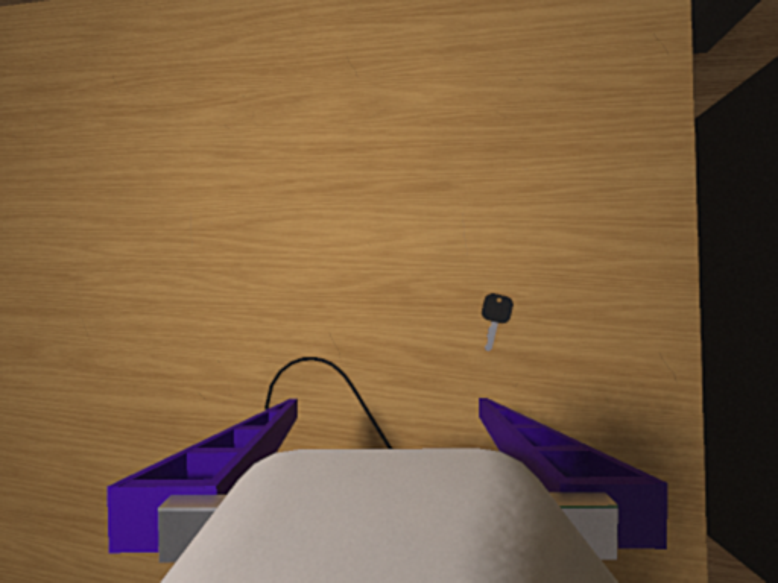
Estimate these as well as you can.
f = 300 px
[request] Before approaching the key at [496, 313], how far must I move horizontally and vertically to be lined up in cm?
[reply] right: 9.6 centimeters, up: 4.2 centimeters
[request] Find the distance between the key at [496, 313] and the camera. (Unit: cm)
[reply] approx. 26.9 centimeters
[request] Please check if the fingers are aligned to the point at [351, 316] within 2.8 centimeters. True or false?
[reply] false
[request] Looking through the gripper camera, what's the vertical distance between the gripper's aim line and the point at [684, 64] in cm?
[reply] up: 26.2 centimeters
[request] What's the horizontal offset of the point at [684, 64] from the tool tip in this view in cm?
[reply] right: 26.2 centimeters
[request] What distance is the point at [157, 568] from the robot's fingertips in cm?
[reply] approx. 33.7 centimeters
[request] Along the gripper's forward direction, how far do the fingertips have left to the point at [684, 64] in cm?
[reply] approx. 10.7 centimeters
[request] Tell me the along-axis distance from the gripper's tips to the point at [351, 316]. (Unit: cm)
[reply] approx. 12.7 centimeters
